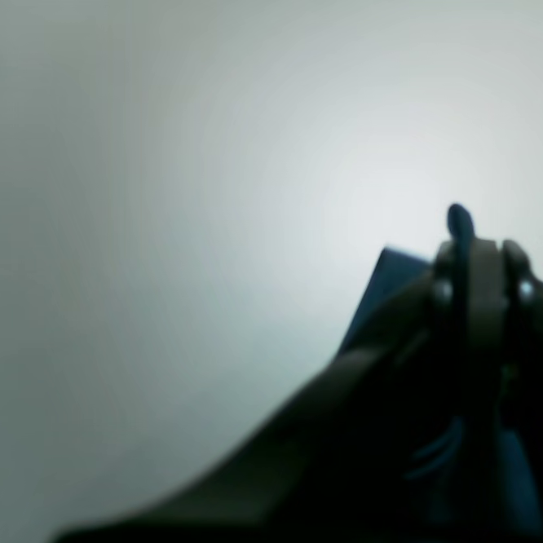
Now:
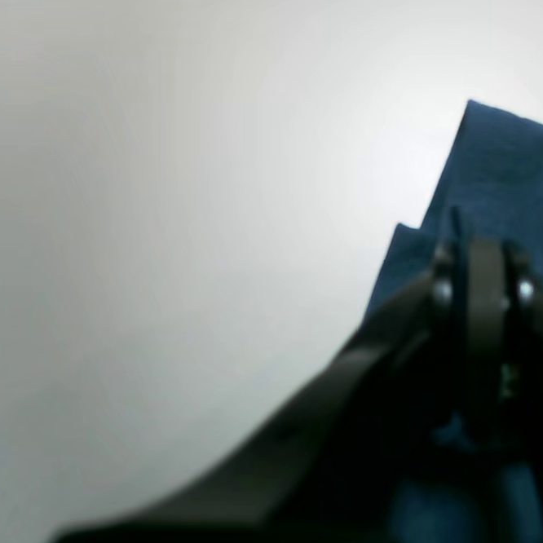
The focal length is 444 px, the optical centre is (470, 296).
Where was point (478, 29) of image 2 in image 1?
[344, 205]
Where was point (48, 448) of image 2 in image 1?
out of view
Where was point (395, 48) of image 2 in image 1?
[250, 226]
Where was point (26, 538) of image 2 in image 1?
out of view
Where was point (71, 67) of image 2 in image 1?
out of view
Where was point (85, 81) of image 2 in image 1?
out of view
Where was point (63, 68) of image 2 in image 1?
out of view
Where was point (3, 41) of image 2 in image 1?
out of view
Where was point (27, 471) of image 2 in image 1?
out of view
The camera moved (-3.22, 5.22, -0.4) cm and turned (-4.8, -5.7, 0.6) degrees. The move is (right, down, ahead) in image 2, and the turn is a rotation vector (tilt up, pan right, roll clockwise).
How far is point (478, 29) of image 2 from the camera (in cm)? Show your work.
Match in image 1: (344, 205)
Lens distortion: small
Without the rotation = (344, 205) rotated by (4.8, 5.7, -0.6) degrees = (387, 169)
Parallax in y = 169 - 29 = 140 px
Pixels from centre = 169 - 296 = -127 px
Depth = (focal length * move down - pixels from centre * move ahead) / parallax = (444 * 5.22 - (-127) * (-0.4)) / 140 = (2317.68 - 50.8) / 140 = 2266.88 / 140 = 16.2 cm
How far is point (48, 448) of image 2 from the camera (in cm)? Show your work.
Match in image 1: out of view, so can't triangulate
Depth by eye ~ 11.7 cm
